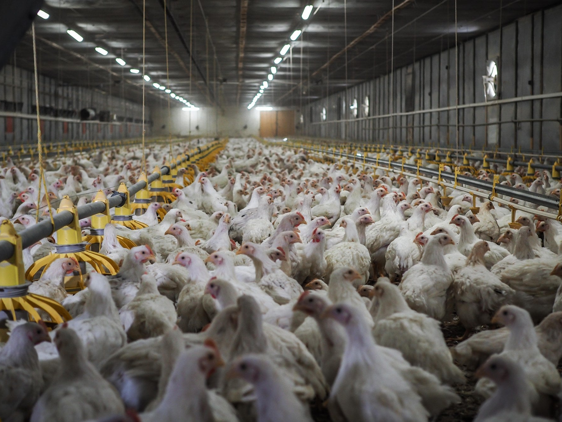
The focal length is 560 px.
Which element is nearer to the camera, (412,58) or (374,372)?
(374,372)

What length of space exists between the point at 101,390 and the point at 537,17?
16.5m

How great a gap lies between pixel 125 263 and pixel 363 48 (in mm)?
19018

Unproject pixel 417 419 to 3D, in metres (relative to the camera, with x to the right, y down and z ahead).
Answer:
(0.48, 0.73, 1.97)

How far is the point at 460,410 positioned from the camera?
9.41 feet

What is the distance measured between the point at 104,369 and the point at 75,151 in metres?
20.2

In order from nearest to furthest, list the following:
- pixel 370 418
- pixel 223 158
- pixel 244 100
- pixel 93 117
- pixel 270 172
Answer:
1. pixel 370 418
2. pixel 270 172
3. pixel 223 158
4. pixel 93 117
5. pixel 244 100

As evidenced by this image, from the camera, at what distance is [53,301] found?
2.94m

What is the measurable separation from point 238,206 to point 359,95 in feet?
92.0

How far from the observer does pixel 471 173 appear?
10527mm

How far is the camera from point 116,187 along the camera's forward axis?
6.93 metres

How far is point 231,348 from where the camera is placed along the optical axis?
7.49ft

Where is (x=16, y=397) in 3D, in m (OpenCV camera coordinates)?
(-1.05, 0.74, 2.18)

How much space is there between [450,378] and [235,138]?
154ft

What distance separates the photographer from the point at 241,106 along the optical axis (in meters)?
57.6

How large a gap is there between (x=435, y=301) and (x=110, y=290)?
2.19 m

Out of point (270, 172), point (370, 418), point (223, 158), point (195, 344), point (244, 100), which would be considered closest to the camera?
point (370, 418)

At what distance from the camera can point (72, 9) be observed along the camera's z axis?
595 inches

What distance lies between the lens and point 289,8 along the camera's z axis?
48.3 ft

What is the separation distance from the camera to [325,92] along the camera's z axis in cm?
4216

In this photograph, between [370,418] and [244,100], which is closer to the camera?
[370,418]

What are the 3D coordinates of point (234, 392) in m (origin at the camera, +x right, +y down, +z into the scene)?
(-0.17, 0.66, 2.04)
